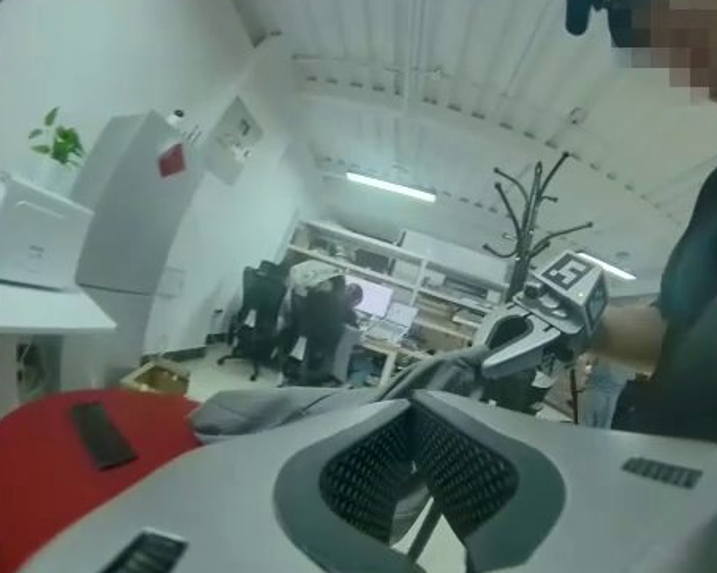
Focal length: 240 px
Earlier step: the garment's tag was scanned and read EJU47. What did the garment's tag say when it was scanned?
The garment's tag read EJU47.

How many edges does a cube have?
Twelve edges

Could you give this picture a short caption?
Two hand-held grippers work with a piece of fabric in a busy office workshop.

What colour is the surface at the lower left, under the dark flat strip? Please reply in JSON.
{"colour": "red"}

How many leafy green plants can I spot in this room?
There is one leafy green plant.

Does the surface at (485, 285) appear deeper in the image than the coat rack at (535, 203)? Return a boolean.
True

